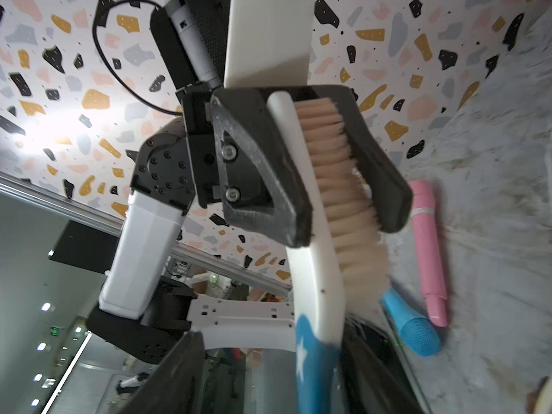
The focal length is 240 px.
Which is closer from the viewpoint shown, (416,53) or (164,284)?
(164,284)

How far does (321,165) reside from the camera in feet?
0.29

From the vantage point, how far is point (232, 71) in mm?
111

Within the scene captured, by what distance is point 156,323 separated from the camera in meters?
0.30

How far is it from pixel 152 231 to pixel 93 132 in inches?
17.43

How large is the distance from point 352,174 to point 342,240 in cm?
2.6

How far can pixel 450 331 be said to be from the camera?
1.140 feet

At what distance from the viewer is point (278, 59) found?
0.11 m

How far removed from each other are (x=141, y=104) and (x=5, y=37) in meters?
0.26

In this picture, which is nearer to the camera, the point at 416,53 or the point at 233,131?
the point at 233,131

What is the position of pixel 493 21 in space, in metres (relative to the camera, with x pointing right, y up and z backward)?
(0.413, 0.328, -0.461)

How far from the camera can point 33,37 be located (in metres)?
0.45

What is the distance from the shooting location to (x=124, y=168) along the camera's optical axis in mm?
574

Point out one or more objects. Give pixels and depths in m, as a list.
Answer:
- scrub brush [315,252]: 0.074 m

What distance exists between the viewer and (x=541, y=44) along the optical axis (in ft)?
1.29

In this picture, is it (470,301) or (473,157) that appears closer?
(470,301)

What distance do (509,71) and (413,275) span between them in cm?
36.9

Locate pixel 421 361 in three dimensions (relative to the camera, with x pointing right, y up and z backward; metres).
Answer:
(0.219, -0.216, -0.365)
